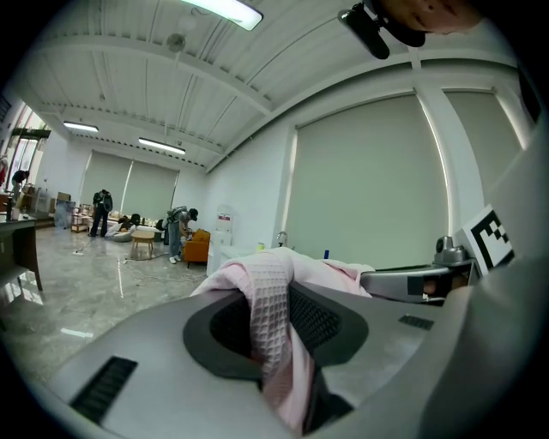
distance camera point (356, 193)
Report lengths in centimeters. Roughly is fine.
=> 102 cm.
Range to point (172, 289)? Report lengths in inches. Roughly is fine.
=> 56 in.
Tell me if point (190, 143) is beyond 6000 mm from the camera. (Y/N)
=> N.
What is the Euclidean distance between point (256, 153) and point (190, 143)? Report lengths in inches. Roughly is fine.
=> 75 in.
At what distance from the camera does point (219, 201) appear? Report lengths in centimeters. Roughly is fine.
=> 306 cm.
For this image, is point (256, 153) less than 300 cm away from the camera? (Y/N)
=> Y.
